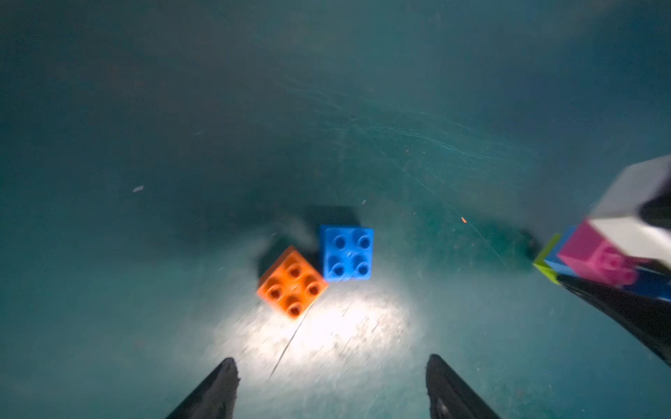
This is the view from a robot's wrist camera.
To be in line with the orange brick at (292, 282), the fingertips should slide 0.9 inches left.
To be in line with the dark blue brick at (347, 252), the fingertips should slide 0.4 inches right.
To be in line with the pink brick at (595, 259), the fingertips should slide 6.6 inches right.
To be in line with the lime green brick at (544, 261), the fingertips should slide 6.9 inches right.
